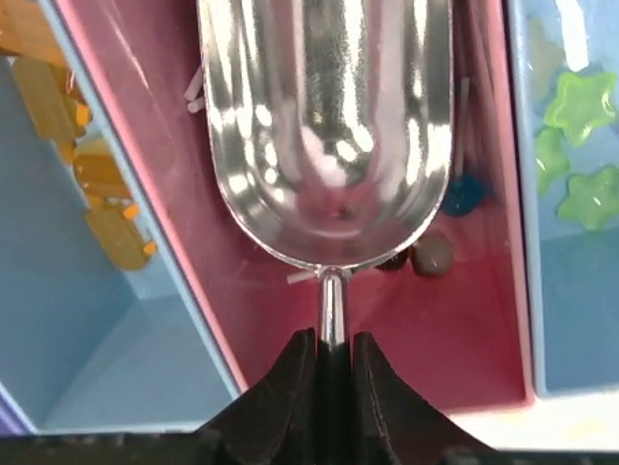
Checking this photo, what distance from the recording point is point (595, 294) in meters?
0.148

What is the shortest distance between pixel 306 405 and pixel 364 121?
67 mm

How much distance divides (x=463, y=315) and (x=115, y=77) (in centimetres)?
11.7

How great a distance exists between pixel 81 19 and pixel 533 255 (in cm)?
9.7

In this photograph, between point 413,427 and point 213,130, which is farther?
point 213,130

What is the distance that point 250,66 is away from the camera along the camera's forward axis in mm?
128

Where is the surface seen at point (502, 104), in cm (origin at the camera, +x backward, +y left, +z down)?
(-9.7, -3.5, -2.3)

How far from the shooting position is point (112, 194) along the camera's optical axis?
0.634ft

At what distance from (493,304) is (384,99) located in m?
0.077

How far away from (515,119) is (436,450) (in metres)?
0.062

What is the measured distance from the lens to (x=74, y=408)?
0.170m

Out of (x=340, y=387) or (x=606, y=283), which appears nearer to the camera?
(x=340, y=387)

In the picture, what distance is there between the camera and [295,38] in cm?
12.4

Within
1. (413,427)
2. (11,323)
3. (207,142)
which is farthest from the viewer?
(11,323)

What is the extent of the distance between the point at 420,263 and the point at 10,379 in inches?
5.20

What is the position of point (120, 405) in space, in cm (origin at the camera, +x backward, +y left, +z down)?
(-16.5, 5.8, 5.4)

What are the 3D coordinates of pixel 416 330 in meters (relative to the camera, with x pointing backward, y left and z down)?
(-0.165, -0.033, 0.031)

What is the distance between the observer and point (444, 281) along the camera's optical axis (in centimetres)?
18.1

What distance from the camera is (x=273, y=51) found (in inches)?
4.97

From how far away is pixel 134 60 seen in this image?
115mm

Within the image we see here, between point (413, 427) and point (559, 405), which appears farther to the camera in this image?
point (559, 405)

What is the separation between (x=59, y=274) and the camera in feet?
0.599

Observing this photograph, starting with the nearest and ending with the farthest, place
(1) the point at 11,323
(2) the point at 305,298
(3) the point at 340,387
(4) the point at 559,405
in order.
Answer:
(3) the point at 340,387 → (1) the point at 11,323 → (2) the point at 305,298 → (4) the point at 559,405
